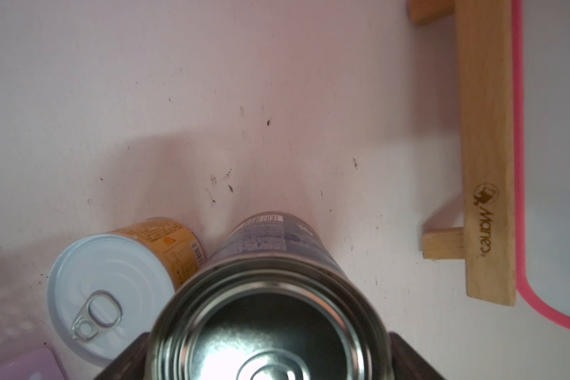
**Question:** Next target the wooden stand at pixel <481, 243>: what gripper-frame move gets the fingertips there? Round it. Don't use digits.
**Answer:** Right by eleven centimetres, then up by one centimetre, then forward by five centimetres

